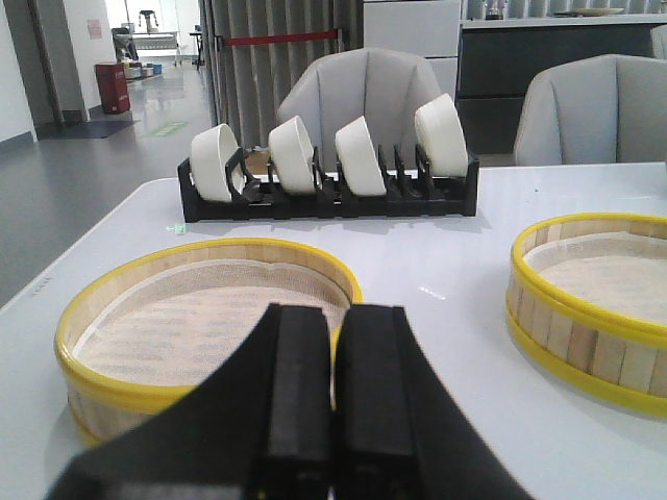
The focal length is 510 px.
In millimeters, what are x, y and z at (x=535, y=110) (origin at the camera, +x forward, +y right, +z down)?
(1002, 391, -226)

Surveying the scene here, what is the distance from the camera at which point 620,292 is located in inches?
17.63

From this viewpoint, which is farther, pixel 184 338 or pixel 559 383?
pixel 184 338

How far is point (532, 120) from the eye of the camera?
0.99 metres

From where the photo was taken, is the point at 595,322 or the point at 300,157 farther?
the point at 300,157

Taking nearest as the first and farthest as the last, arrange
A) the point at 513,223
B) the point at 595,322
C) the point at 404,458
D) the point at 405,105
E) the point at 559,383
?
the point at 404,458
the point at 595,322
the point at 559,383
the point at 513,223
the point at 405,105

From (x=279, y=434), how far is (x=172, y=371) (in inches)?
13.38

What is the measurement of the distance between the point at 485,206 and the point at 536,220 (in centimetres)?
7.5

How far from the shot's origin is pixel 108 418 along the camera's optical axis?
1.028 ft

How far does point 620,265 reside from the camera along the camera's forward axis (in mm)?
491

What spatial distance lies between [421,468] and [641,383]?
0.35 metres

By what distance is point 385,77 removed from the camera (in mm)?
1469

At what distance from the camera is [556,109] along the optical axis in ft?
3.35

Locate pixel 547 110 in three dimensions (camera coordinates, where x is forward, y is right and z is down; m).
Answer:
(1.008, 0.418, -0.227)

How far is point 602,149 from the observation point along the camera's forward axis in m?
1.03

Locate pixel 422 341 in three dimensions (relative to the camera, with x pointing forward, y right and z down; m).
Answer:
(0.439, 0.076, 0.098)

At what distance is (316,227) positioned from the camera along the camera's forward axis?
679mm

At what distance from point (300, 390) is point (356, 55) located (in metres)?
1.51

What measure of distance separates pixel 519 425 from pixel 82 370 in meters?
0.28

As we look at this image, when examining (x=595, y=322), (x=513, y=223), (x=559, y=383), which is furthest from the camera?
(x=513, y=223)

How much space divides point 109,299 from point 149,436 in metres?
0.40

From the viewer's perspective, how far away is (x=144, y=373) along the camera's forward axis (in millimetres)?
381

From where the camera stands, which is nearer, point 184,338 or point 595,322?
point 595,322
